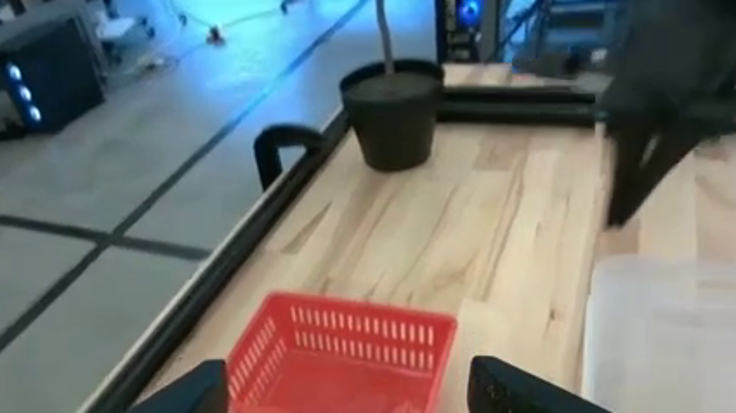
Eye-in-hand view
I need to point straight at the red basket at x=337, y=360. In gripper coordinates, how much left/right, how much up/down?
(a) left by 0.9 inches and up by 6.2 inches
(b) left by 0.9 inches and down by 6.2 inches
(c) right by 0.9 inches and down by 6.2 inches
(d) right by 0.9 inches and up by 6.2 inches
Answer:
(c)
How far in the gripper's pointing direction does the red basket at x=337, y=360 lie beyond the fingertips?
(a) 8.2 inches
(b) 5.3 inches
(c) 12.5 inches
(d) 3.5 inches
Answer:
(c)
